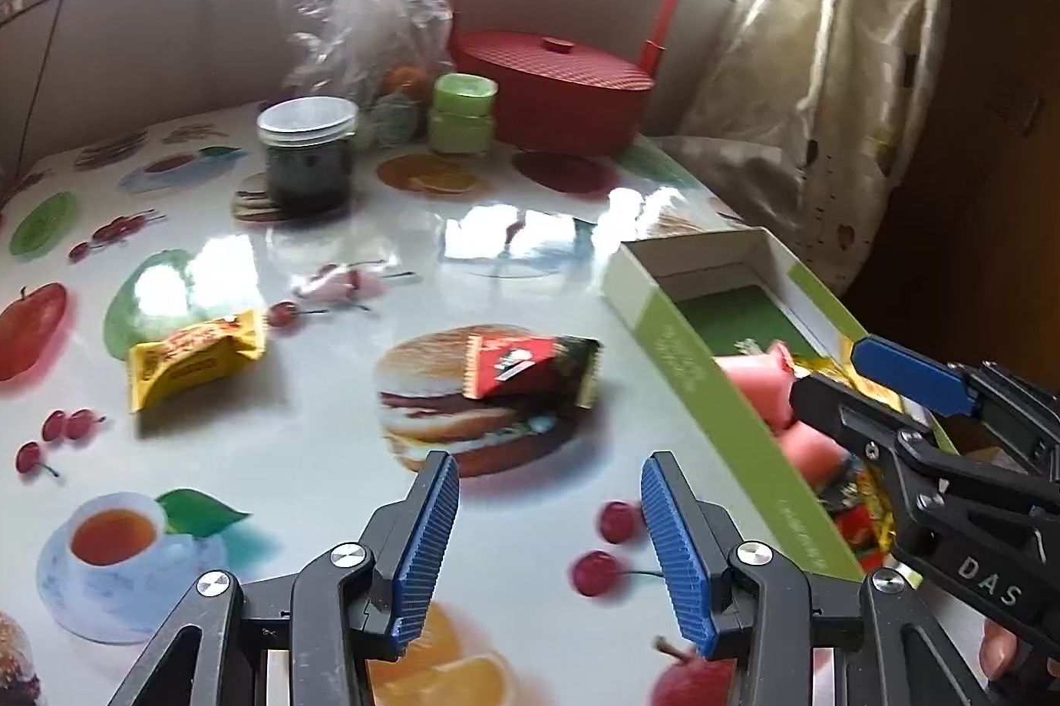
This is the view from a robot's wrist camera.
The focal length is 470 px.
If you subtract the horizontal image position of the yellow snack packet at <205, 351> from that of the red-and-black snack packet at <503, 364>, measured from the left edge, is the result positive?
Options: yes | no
yes
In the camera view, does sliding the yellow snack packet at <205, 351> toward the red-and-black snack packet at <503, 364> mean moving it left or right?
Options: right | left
right
